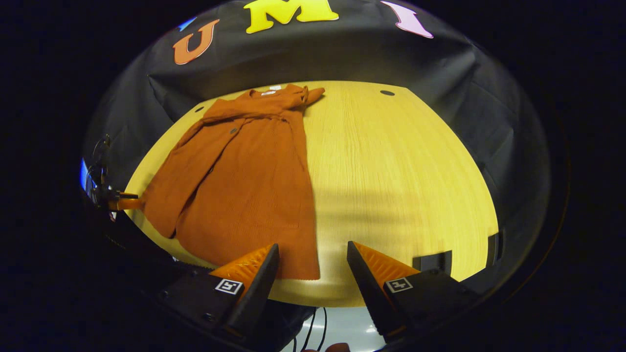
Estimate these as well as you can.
Q1. What's the 3D distance the point at 322,184 to the rust-orange garment at 244,181?
(A) 23.1 cm
(B) 3.1 cm
(C) 11.8 cm
(D) 6.0 cm
A1. C

Q2. What's the 3D distance the point at 315,246 to the point at 362,241?
(A) 10.5 cm
(B) 20.1 cm
(C) 5.5 cm
A2. C

Q3. What's the 3D distance the point at 247,113 to the point at 197,111?
(A) 45.0 cm
(B) 20.5 cm
A3. A

Q4. What's the 3D distance the point at 387,86 to the point at 321,140?
(A) 27.6 cm
(B) 15.6 cm
(C) 86.3 cm
(D) 48.8 cm
A4. D

